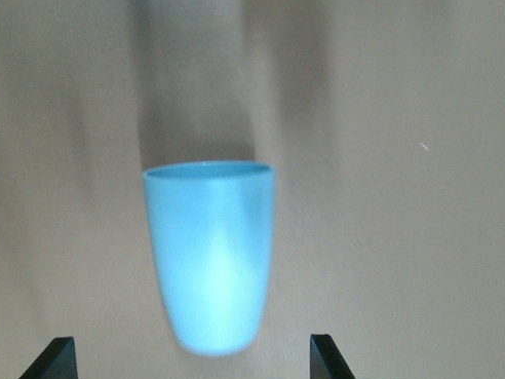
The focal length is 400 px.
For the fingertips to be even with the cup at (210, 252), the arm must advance 0.059 m.
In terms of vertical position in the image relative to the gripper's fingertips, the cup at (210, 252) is further up.
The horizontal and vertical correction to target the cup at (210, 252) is 0.006 m right and 0.023 m up.
